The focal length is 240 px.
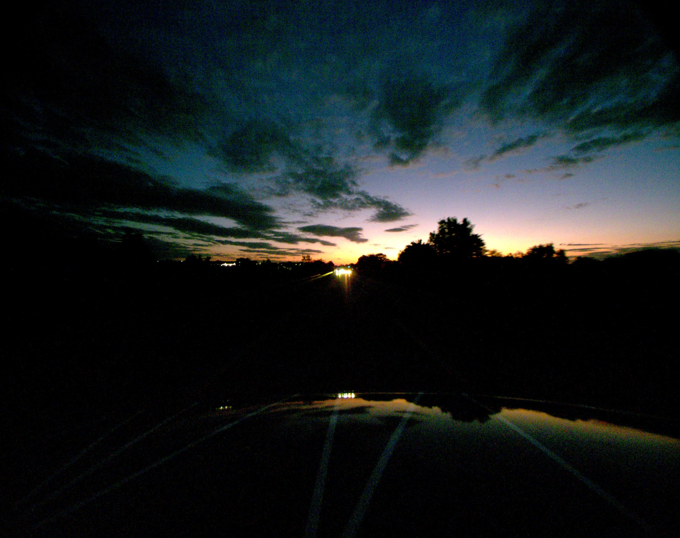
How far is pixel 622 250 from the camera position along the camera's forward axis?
3614 centimetres

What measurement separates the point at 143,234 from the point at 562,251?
113241 millimetres

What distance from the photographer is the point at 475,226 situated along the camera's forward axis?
4135 centimetres

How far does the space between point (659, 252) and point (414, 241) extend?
148 feet

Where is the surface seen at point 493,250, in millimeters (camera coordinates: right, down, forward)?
(21443, -2974, 33639)

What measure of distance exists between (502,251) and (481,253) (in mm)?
5734

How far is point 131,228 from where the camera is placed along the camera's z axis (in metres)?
45.9

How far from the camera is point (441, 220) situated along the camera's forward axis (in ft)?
148

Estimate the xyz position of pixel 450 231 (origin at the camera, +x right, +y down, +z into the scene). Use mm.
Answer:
(20876, -7665, 45559)

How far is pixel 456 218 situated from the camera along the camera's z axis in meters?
44.7

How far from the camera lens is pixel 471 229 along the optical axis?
1581 inches

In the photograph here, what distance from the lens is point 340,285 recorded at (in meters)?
24.4

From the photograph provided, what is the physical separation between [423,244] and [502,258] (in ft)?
98.2

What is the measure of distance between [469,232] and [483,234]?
4.60 meters

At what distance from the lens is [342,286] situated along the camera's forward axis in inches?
876

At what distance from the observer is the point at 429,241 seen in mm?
51938

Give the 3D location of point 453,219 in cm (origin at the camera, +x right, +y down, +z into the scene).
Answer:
(2068, -953, 4389)
